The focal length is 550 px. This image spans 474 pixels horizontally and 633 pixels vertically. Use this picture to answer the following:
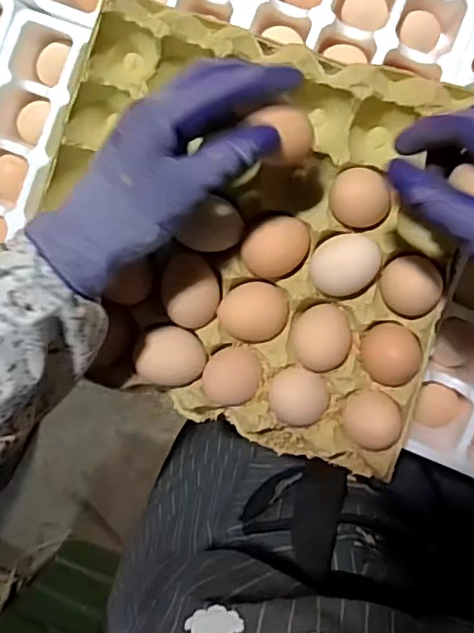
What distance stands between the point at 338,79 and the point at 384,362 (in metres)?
0.198

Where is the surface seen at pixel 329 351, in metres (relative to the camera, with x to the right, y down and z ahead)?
(0.066, 0.018, 0.395)

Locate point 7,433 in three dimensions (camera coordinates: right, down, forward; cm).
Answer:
(-12.7, 5.8, 33.4)

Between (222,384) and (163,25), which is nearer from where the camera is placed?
(163,25)

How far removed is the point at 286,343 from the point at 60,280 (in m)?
0.169

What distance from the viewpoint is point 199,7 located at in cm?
44.3

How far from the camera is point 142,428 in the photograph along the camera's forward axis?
1.589 meters

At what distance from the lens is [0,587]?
4.883ft

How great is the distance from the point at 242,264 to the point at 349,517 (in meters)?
0.188

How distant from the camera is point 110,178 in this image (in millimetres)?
274

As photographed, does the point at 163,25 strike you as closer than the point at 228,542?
Yes

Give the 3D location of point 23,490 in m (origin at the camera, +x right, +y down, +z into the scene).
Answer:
(-0.525, 0.396, 1.520)

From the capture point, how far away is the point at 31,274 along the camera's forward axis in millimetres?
289

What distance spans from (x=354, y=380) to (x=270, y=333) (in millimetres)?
66

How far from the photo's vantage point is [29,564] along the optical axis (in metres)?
1.512

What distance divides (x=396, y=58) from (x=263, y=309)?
243 millimetres

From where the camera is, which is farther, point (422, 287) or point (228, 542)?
point (228, 542)

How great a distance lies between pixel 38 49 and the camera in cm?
48.8

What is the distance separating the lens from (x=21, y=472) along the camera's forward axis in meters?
1.514

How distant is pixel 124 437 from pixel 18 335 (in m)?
1.330

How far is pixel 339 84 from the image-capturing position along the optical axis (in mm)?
350
